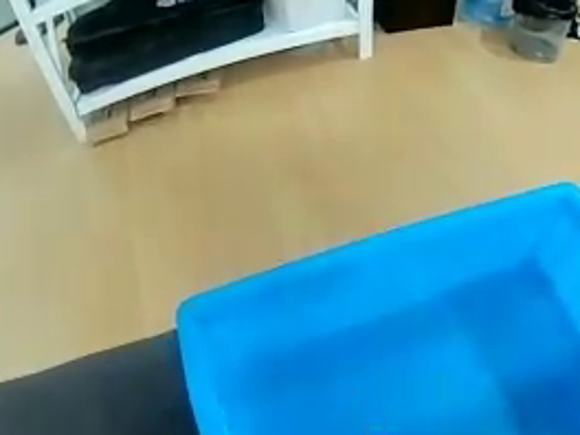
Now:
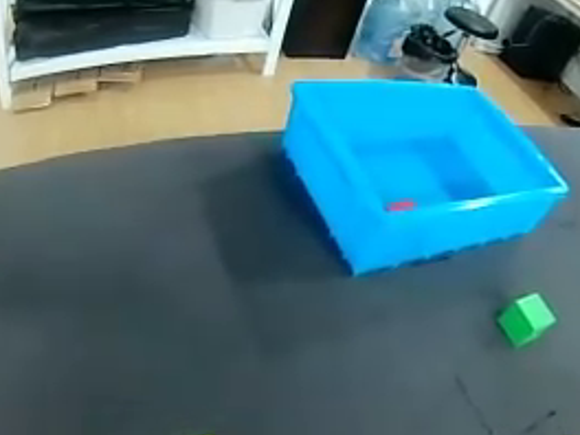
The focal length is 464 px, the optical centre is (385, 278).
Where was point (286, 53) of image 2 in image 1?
[384, 30]
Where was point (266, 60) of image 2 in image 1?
[360, 42]
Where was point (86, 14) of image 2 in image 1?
[142, 33]
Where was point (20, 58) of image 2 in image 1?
[85, 90]
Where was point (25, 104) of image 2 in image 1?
[102, 134]
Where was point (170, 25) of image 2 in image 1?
[240, 25]
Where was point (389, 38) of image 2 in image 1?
out of view
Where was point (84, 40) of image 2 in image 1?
[147, 59]
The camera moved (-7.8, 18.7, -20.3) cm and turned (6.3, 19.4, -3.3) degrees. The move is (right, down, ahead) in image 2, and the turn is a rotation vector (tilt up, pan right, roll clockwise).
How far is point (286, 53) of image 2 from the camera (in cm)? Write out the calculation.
In image 1: (384, 30)
Lens distortion: too large to triangulate
Depth ≈ 187.1 cm
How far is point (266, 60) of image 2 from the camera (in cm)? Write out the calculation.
In image 1: (360, 42)
Lens distortion: too large to triangulate
Depth ≈ 171.1 cm
